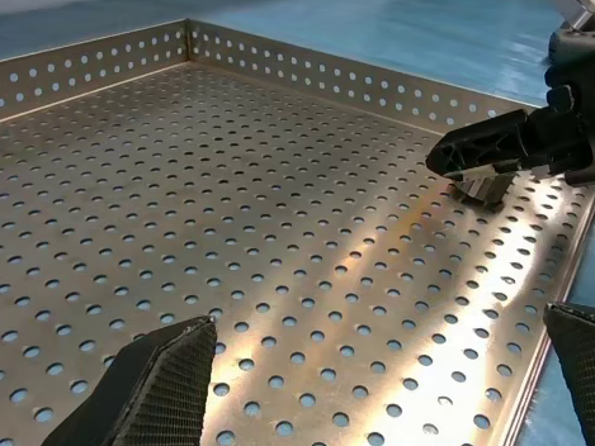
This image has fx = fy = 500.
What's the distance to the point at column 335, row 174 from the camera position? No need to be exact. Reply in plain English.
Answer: The distance between the lens and the point at column 335, row 174 is 13 inches.
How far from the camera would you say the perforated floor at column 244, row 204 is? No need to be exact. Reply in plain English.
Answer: In camera coordinates, the perforated floor at column 244, row 204 has a depth of 12 inches.
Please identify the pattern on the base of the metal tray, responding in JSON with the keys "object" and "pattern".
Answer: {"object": "metal tray", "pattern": "rows of round holes"}
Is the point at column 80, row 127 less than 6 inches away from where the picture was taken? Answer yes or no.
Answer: No
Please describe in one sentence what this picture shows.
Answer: The picture shows a shiny, perforated metal tray on a blue surface, with a black mechanical device reaching in from the right above a small metallic object and dark ridged gripper fingers at the lower edges.
